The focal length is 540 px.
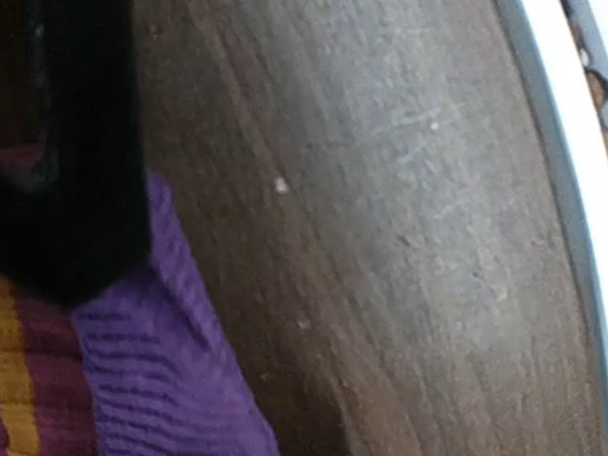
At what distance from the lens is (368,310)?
110 mm

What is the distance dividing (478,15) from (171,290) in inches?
3.31

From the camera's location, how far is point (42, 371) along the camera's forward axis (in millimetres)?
103

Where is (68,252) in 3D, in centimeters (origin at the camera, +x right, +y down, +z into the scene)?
(-2.7, 0.3, 5.8)

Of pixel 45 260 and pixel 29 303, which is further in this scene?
pixel 29 303

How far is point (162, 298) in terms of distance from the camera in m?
0.10

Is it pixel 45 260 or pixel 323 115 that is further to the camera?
pixel 323 115

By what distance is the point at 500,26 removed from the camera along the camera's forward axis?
10.5cm

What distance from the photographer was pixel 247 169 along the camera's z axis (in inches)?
4.15

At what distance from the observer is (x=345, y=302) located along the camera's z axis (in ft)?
0.36

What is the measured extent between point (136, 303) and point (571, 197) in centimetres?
9.4

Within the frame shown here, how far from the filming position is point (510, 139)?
108mm

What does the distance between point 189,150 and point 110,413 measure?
5.7 cm

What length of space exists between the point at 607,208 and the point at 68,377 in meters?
0.12

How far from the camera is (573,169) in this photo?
0.11 meters

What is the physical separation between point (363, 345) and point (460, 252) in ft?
0.09

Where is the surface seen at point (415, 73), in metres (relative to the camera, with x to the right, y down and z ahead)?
(0.023, -0.031, 0.105)

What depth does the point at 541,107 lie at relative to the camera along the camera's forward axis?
108mm

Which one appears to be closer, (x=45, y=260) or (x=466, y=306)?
(x=45, y=260)

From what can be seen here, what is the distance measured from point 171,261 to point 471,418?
0.244 ft

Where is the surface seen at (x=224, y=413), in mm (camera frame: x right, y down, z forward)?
(-15, 37, 103)
